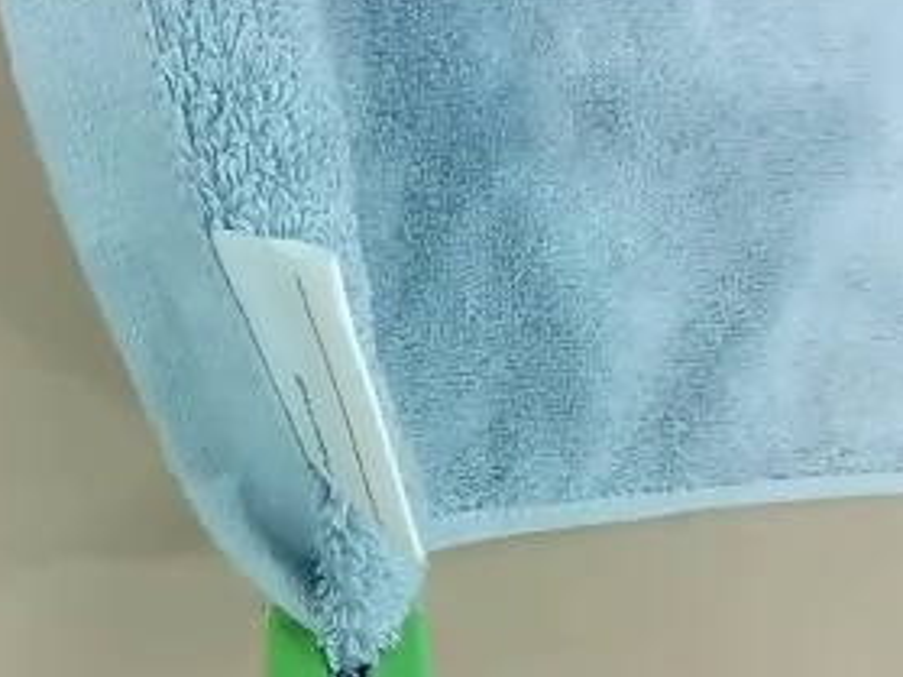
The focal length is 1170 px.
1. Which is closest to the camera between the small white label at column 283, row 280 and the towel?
That would be the small white label.
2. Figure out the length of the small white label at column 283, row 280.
Looks like 3.7 centimetres.
